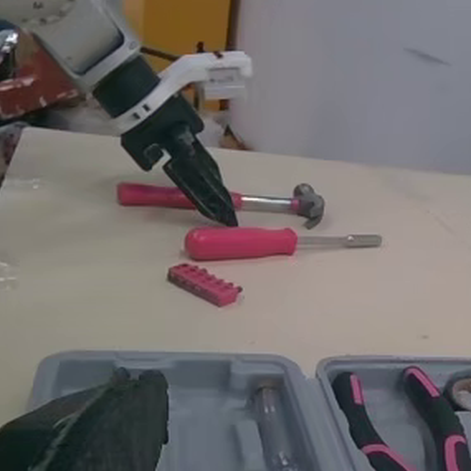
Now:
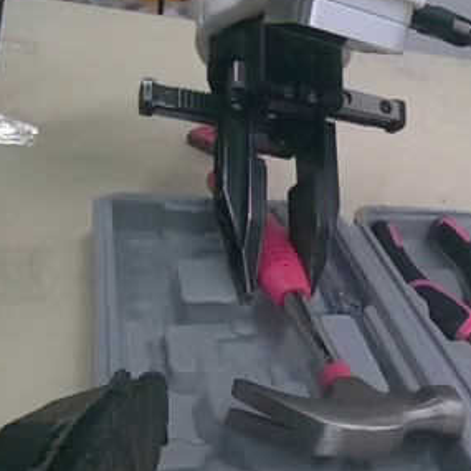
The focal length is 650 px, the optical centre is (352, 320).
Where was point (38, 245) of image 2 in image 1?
out of view
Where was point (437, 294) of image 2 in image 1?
[390, 463]
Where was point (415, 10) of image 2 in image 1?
moved
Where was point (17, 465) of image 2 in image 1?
on the gripper
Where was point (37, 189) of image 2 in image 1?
out of view
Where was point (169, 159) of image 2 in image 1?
[143, 301]
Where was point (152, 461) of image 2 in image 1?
on the gripper
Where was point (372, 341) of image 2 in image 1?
out of view
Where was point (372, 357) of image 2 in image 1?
out of view
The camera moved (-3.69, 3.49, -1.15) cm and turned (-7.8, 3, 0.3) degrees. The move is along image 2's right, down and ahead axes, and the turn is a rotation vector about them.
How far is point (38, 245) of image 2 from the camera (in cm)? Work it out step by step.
Same point in image 1: out of view, so can't triangulate
Estimated depth: about 29.0 cm
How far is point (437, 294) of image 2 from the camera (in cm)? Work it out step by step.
Same point in image 1: (390, 463)
Lens distortion: small
With the camera's turn undone = (390, 463) rotated by (7.8, -3, -0.3) degrees = (356, 372)
Disparity in x = 356 - 437 = -81 px
Pixels from centre = 356 - 352 = 4 px
Depth = (focal length * move right - pixels from centre * move ahead) / disparity = (650 * (-3.69) - 4 * (-1.15)) / (-81) = (-2398.5 - (-4.6)) / (-81) = -2393.9 / (-81) = 29.6 cm
